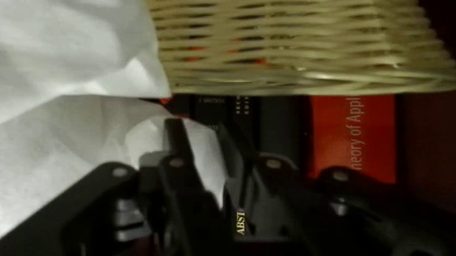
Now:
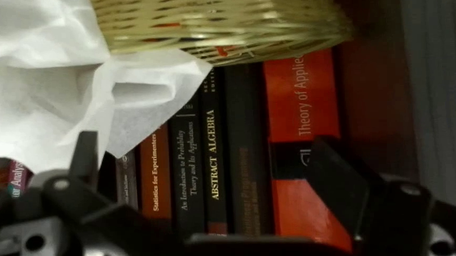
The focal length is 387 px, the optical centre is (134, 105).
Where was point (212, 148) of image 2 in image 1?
hidden
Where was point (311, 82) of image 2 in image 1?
[368, 116]
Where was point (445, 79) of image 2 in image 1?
out of view
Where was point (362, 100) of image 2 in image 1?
[441, 150]
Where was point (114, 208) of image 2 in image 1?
on the gripper
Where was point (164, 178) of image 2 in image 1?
hidden
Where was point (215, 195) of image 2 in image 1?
[241, 230]
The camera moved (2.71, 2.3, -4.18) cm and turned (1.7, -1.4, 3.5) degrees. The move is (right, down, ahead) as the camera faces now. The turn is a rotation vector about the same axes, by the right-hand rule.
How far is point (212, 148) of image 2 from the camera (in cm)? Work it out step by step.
Same point in image 1: hidden, so can't triangulate
Estimated depth ~ 34.9 cm
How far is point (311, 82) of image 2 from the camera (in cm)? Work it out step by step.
Same point in image 1: (368, 116)
Lens distortion: small
Without the rotation = (368, 116) rotated by (-1.7, 1.4, -3.5) degrees = (382, 113)
Parallax in x = 382 - 311 = 71 px
Pixels from centre = 382 - 134 = 248 px
Depth = (focal length * move right - pixels from centre * move ahead) / parallax = (387 * 2.71 - 248 * (-4.18)) / 71 = (1048.77 - (-1036.64)) / 71 = 2085.41 / 71 = 29.4 cm
